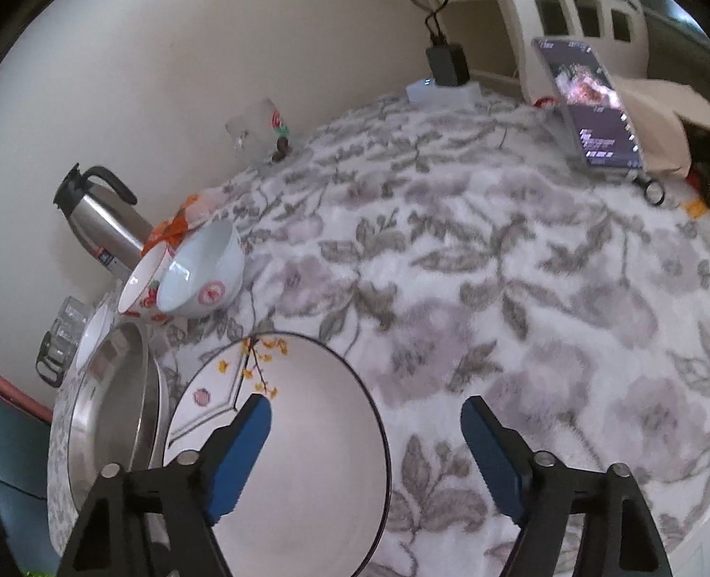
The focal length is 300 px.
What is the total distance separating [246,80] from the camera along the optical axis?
440mm

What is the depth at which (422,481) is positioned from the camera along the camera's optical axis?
0.13 metres

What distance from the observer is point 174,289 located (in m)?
0.28

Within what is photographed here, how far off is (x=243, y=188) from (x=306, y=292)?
320 mm

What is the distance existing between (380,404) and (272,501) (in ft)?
0.32

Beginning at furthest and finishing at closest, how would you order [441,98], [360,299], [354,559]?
1. [441,98]
2. [360,299]
3. [354,559]

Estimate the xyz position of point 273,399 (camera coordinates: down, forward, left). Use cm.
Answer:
(7.7, 19.1, 5.8)

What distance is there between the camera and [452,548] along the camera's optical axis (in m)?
0.10

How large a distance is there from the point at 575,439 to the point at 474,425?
0.08 metres

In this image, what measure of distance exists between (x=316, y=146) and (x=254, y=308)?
0.30 metres

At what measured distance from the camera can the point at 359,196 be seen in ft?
0.96

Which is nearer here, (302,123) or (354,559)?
(354,559)

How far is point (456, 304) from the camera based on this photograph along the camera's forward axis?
0.18 metres

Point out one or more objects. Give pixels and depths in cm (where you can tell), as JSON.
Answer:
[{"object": "phone", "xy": [593, 107]}, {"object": "small white bowl", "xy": [92, 334]}, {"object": "light blue bowl", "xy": [203, 277]}, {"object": "steel thermos", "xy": [101, 223]}, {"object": "drinking glass", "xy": [256, 132]}, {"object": "red-flowered bowl", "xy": [146, 286], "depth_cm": 28.0}]

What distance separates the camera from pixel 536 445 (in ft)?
0.37

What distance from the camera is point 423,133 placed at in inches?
13.04

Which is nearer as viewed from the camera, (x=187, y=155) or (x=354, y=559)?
(x=354, y=559)

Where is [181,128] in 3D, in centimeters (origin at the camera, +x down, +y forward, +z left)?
(-33.3, 46.2, 34.9)
